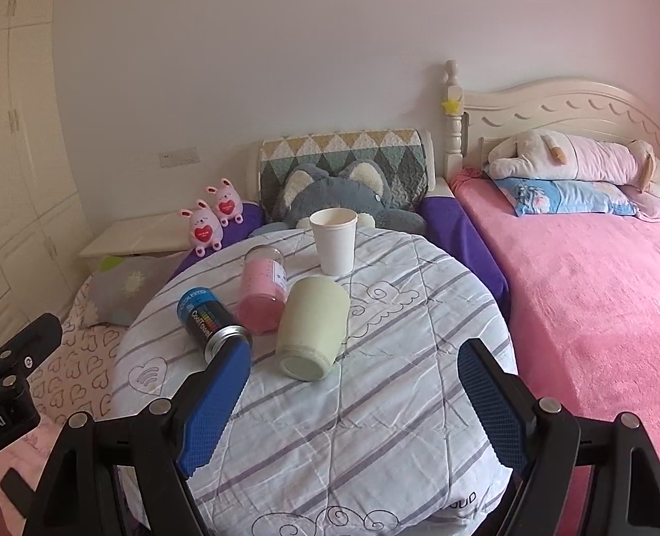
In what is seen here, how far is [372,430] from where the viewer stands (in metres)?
0.28

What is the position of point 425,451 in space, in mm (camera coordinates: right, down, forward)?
(85, 171, 248)

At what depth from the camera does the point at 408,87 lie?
1.16m

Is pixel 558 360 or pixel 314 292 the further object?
pixel 558 360

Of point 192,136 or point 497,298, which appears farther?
point 192,136

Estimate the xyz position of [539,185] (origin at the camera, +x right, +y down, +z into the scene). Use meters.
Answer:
(0.778, -0.309, 0.970)

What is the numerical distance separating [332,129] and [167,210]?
1042 mm

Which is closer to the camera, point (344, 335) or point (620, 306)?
point (344, 335)

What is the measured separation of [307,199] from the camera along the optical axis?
1.11 metres

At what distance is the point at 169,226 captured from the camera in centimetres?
148.4

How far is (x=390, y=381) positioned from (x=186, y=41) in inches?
64.34

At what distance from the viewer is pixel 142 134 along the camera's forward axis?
1.40m

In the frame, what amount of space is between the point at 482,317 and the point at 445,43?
48.12 inches

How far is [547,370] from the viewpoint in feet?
1.63

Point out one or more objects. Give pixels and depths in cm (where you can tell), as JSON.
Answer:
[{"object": "white paper cup", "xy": [334, 241], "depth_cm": 47.5}, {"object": "blue-black can", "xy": [208, 322], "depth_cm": 35.1}, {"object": "pink jar", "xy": [260, 291], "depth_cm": 39.3}, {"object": "pink bed", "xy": [641, 309]}, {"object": "round table", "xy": [359, 422], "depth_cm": 28.6}, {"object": "pale green cup", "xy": [314, 329], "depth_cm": 33.3}]

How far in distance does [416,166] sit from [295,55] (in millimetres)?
718

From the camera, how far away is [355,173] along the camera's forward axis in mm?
1105

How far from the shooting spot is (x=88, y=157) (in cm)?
149.4
